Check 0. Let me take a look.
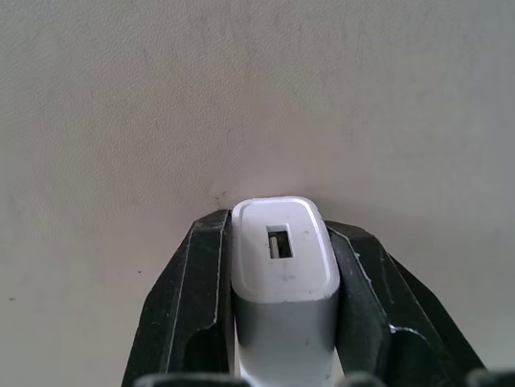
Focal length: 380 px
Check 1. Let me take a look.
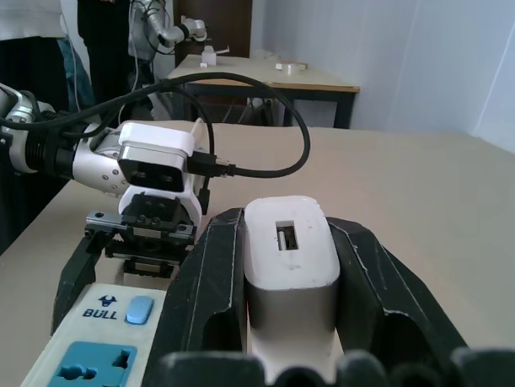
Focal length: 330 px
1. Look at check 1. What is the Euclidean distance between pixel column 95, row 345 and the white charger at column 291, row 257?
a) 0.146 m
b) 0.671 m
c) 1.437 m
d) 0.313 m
a)
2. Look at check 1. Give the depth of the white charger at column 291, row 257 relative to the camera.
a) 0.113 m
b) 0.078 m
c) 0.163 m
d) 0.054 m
b)
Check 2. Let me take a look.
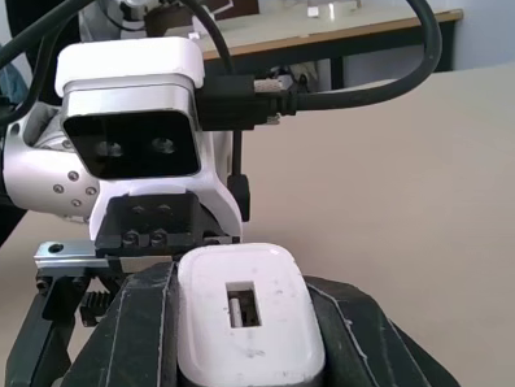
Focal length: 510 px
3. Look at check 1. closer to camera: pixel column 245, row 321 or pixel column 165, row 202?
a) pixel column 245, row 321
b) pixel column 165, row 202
a)
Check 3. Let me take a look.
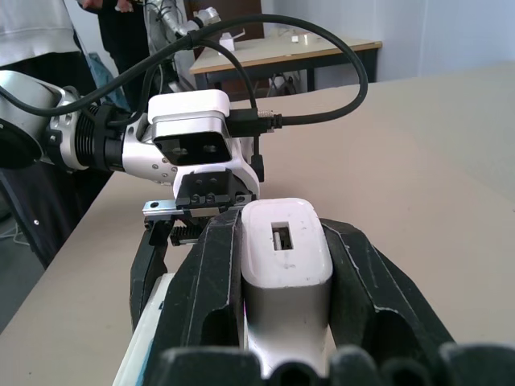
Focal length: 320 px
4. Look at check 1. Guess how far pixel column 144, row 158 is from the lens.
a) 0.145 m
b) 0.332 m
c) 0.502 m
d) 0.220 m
d)
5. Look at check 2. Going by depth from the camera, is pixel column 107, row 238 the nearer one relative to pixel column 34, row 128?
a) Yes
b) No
a)
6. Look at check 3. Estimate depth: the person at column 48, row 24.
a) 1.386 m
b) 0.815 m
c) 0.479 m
b)
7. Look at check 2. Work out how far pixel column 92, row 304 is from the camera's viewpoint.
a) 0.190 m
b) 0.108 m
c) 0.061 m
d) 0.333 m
a)
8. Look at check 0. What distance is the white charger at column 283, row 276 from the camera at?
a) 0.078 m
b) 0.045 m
a)
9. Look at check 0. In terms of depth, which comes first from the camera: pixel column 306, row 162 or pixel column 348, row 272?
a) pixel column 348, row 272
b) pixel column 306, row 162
a)
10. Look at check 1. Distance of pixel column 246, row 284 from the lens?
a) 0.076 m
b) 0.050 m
a)
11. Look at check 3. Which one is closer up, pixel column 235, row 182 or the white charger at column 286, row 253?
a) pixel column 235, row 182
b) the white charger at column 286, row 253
b)
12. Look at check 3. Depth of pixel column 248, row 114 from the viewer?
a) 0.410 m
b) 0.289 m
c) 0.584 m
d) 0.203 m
d)
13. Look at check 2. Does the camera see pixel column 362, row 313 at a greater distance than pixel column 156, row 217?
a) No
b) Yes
a)
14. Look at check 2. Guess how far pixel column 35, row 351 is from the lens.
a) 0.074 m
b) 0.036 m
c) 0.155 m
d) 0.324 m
c)
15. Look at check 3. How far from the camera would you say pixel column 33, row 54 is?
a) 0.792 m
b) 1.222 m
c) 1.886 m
a)
